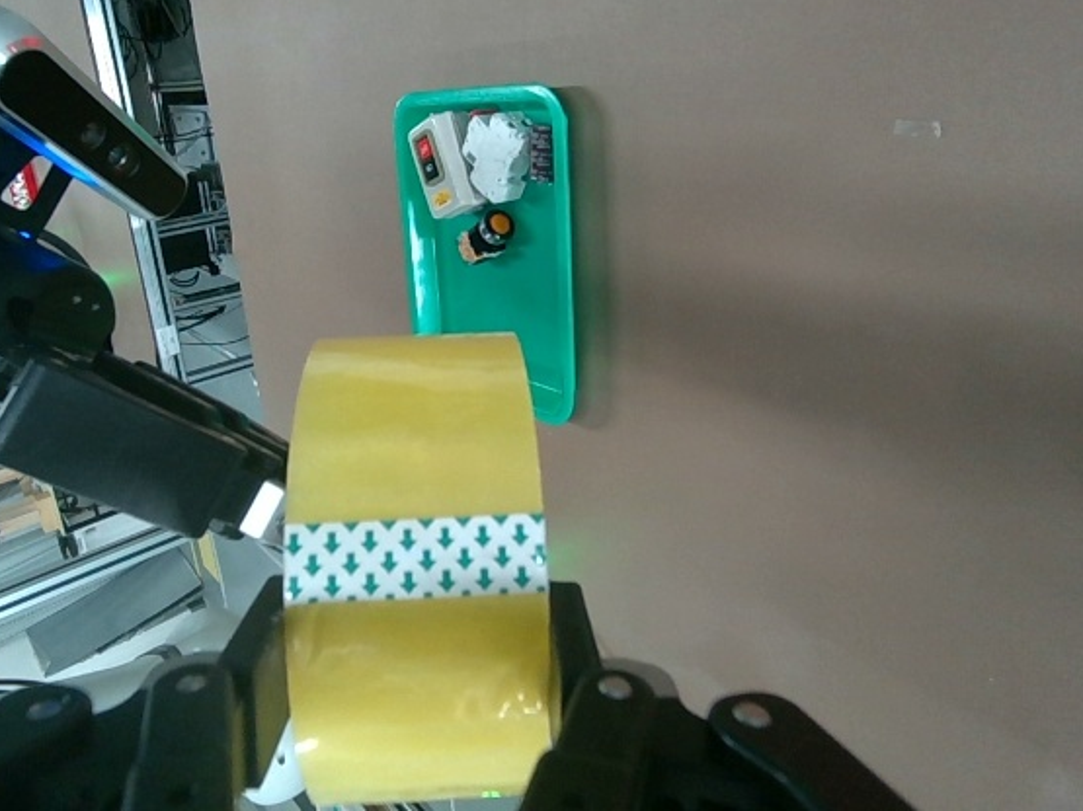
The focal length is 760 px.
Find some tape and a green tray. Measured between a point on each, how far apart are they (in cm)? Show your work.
Tape: pixel (416, 542), depth ≈ 14.1 cm
Green tray: pixel (520, 293), depth ≈ 80.0 cm
Difference across the image ≈ 10.8 cm
Depth difference = 80.0 - 14.1 = 65.9 cm
Straight-line distance = √(difference across the image² + depth difference²) = √(10.8² + 65.9²) = 66.8 cm
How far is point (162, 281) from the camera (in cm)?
198.7
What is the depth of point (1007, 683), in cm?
52.8
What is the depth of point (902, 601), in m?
0.57
